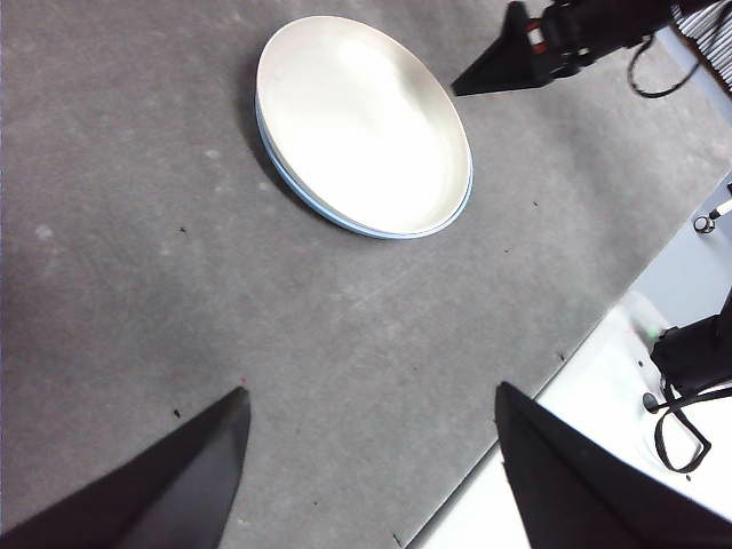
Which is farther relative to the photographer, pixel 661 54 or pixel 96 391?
pixel 661 54

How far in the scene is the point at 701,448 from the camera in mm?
492

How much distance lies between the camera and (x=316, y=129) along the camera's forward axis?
434 mm

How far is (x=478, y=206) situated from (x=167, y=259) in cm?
28.7

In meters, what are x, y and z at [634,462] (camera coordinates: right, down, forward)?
(0.222, 0.161, 0.447)

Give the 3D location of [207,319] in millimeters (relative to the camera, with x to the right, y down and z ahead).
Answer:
(-107, 29, 334)

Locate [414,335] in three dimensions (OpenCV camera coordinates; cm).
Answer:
(3.1, 4.7, 40.2)

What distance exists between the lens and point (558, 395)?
0.44m

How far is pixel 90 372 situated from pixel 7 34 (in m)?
0.24

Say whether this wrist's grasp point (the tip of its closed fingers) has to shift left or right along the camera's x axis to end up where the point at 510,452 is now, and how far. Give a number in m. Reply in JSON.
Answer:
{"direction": "right", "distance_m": 0.028}

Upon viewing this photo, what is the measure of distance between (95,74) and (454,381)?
34.4 centimetres

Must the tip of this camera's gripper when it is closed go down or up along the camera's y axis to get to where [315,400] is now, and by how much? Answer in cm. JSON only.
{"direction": "down", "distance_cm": 5.4}

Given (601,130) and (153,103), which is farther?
(601,130)

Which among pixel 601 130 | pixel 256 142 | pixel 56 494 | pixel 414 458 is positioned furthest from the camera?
pixel 601 130

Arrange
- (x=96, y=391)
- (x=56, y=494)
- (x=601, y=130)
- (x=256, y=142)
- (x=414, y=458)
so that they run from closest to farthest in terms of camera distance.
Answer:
(x=56, y=494) < (x=96, y=391) < (x=414, y=458) < (x=256, y=142) < (x=601, y=130)

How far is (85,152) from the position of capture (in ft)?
1.12

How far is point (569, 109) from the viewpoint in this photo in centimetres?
63.5

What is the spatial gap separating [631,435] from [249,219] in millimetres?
374

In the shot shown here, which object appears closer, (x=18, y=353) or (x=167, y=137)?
(x=18, y=353)

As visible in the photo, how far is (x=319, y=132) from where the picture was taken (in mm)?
434

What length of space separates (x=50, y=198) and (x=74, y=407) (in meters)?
0.13

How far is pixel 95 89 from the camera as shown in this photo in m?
0.36

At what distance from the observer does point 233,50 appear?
0.44 meters

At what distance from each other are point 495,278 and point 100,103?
0.34 metres

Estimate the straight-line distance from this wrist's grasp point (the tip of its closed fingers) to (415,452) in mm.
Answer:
258

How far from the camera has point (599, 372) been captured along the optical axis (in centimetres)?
47.4

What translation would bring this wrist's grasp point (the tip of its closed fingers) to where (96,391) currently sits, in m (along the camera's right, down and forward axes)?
(-0.156, 0.035, 0.167)
